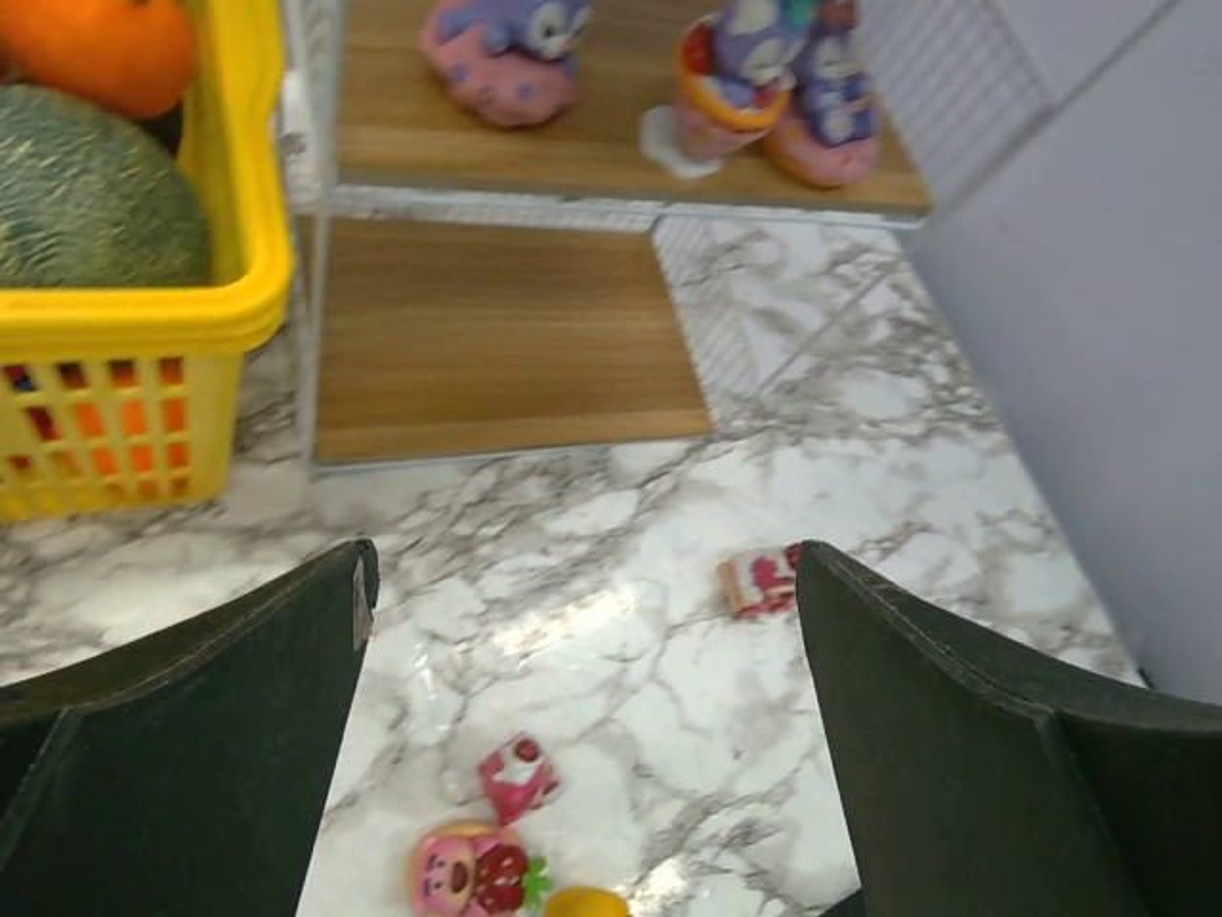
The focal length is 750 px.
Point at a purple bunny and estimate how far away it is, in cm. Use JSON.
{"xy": [545, 29], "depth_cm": 26.3}
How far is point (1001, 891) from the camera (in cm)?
7.4
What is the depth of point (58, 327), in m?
0.214
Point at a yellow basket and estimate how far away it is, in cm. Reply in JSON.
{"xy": [121, 381], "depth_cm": 27.5}
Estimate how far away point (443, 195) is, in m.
0.284
